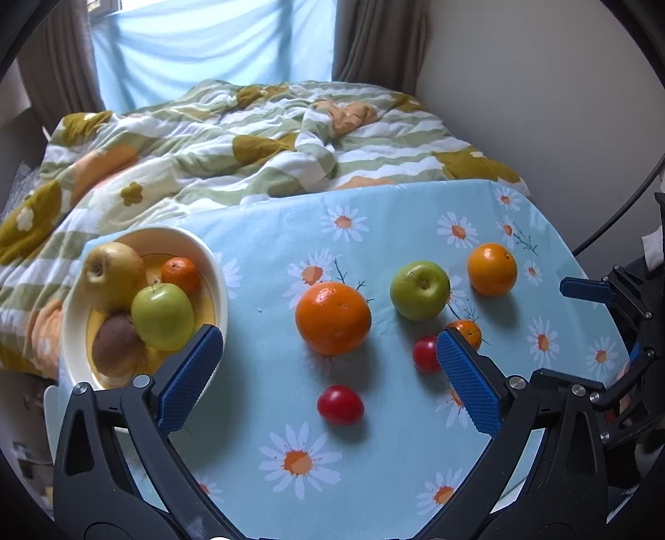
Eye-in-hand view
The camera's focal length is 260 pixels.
deeper object, point (247,193) vs point (376,120) - Point (376,120).
deeper object, point (522,190) vs point (422,100) - Point (422,100).
deeper object, point (124,196) vs point (191,101) - Point (191,101).
depth to point (415,435) - 6 in.
